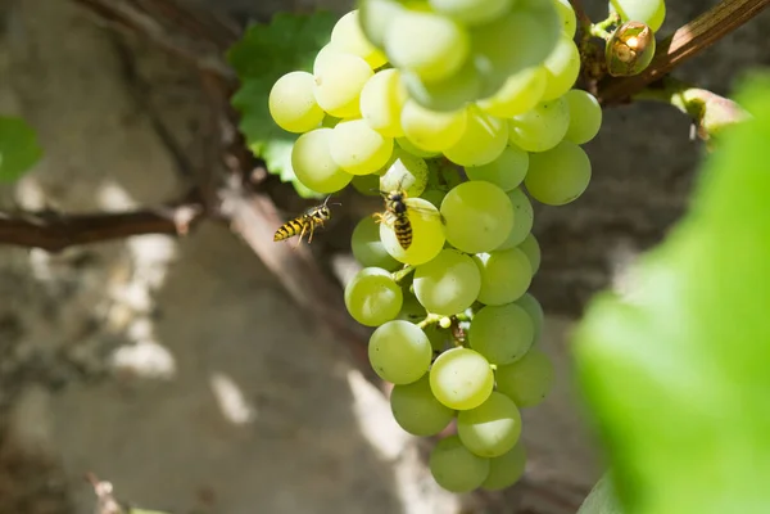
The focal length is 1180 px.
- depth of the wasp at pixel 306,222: 0.317 m
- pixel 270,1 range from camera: 0.415 m
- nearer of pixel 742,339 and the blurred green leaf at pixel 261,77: pixel 742,339
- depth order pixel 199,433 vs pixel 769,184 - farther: pixel 199,433
